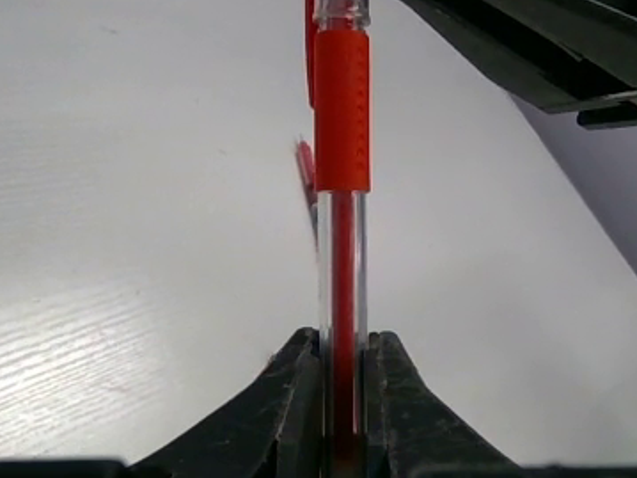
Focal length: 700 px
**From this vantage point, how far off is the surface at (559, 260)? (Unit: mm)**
643 mm

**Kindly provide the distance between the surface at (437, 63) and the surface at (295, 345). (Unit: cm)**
64.3 cm

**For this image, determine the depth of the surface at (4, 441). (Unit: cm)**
29.5 cm

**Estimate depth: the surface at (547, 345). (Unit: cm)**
55.3 cm

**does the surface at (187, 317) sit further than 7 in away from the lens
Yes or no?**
Yes

